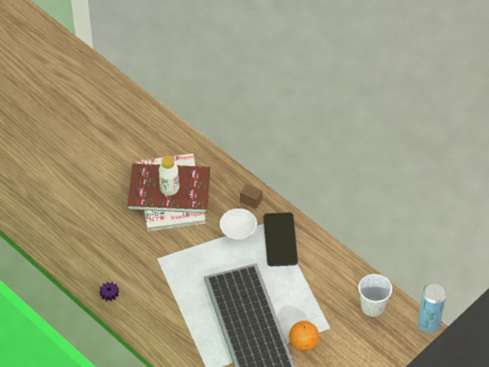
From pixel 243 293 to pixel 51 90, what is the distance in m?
0.800

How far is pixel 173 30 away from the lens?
5358 millimetres

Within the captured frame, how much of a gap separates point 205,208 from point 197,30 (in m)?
1.771

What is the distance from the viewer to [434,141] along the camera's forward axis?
5.064m

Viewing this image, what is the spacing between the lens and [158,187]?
12.227ft

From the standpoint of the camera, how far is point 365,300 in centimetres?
348.0

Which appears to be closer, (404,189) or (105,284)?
(105,284)

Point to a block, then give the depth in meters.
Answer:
[250,196], 3.700 meters

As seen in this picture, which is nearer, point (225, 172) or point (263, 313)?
point (263, 313)

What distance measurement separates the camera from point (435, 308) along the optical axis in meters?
3.427

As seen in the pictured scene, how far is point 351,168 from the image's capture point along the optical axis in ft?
16.390

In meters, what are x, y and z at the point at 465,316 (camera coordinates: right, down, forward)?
(0.421, 0.254, 2.931)

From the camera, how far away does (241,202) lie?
3.736 m

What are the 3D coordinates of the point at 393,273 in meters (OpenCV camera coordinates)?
(0.461, 0.277, 4.750)

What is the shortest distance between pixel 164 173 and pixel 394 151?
1.548 meters

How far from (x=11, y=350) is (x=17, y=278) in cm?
124.2

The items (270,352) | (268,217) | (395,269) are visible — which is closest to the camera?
(270,352)

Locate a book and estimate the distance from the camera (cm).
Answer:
(180, 201), 370.2 cm

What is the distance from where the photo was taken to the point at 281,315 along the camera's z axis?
3.542m
